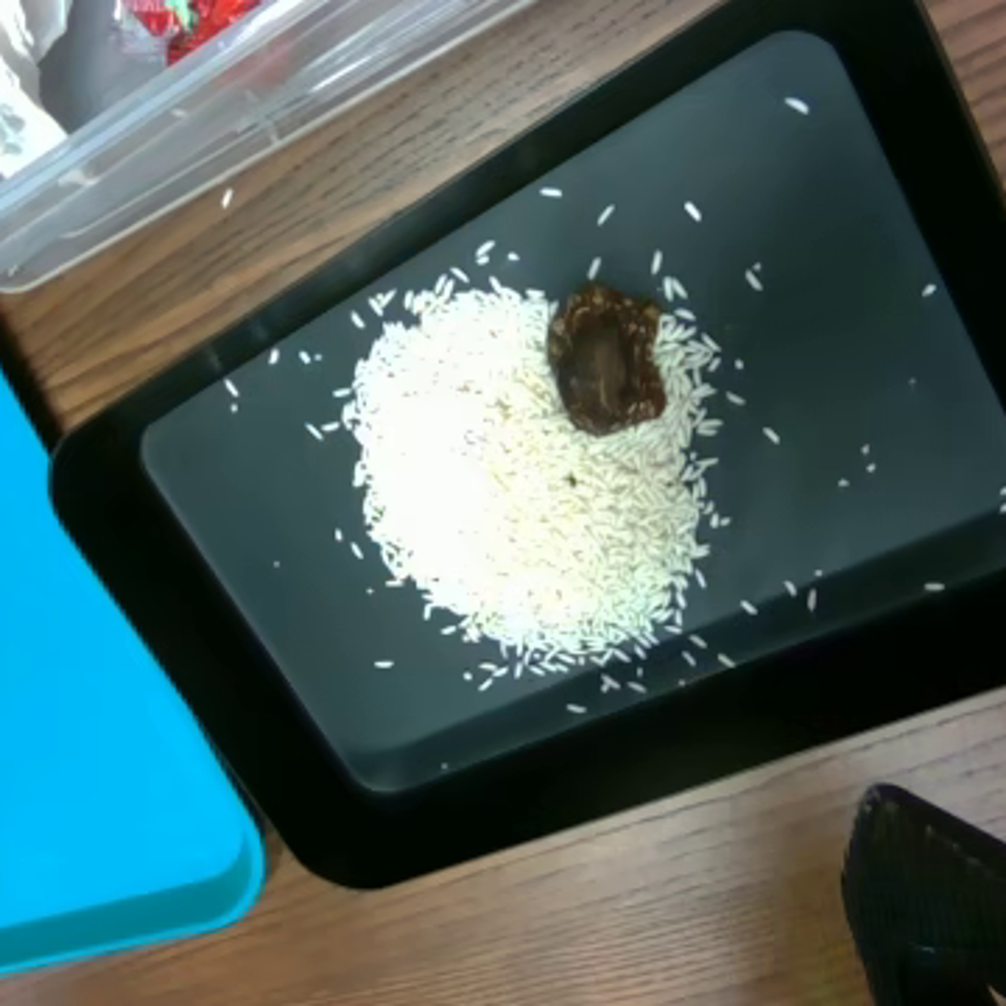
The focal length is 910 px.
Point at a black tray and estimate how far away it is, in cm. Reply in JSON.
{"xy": [406, 769], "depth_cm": 34.2}
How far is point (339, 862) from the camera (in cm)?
32.1
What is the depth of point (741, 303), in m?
0.26
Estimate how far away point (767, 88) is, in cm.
23.6
